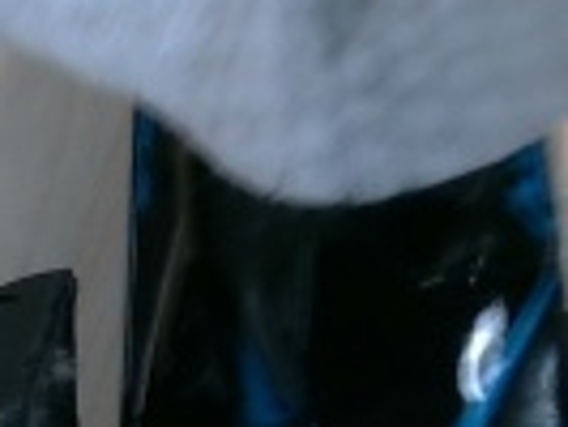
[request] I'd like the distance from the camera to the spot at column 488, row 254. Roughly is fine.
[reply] 7 cm
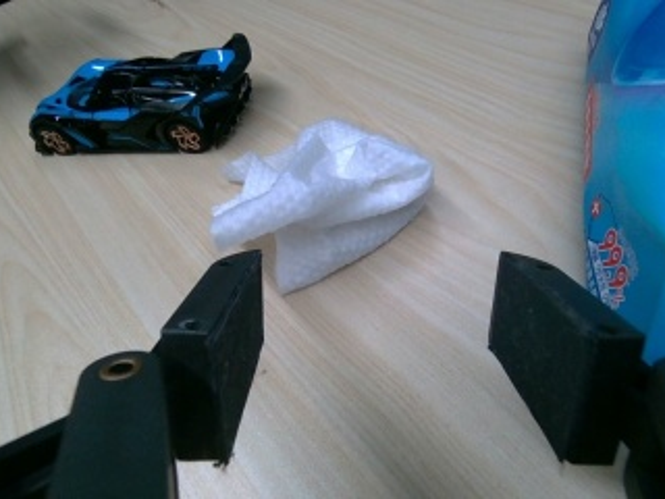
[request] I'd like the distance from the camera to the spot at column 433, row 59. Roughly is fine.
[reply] 27 cm
